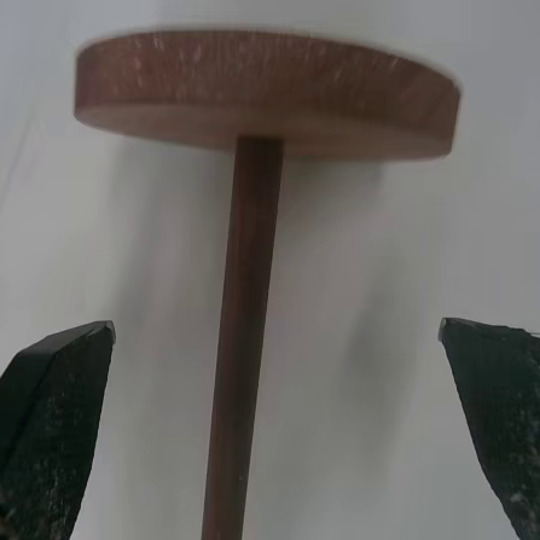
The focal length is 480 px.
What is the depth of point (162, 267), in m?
0.171
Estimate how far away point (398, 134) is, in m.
0.095
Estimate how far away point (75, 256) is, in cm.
18.1
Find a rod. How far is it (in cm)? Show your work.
Pixel: (239, 364)
Edges: (217, 356), (260, 360)
Apparent span = √((260 - 217)² + (360 - 356)²) = 43 px
Physical span ≈ 1.1 cm
Distance = focal length · physical span / apparent span = 480 · 1.1 / 43 = 12.3 cm
